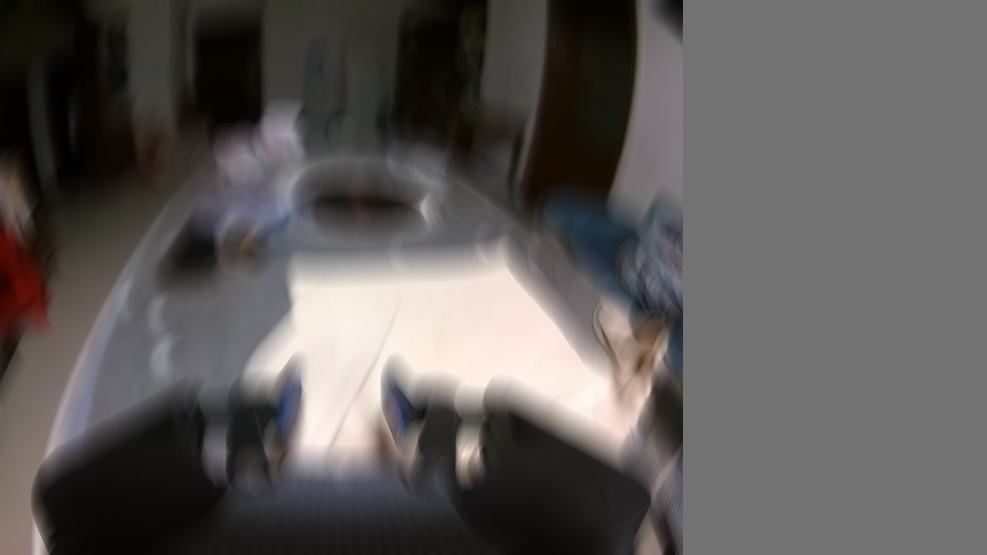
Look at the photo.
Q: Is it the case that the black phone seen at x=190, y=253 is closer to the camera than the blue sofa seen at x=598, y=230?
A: yes
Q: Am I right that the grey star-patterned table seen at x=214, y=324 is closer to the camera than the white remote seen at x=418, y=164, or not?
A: yes
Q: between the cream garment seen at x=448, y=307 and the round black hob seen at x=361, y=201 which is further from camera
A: round black hob
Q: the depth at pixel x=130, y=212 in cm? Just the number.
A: 212.3
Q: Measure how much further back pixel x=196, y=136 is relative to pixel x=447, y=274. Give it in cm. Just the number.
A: 244.9
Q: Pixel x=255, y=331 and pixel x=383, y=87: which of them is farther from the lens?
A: pixel x=383, y=87
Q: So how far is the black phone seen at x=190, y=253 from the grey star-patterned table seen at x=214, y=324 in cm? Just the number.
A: 13.6
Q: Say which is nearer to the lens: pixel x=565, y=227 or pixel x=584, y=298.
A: pixel x=584, y=298
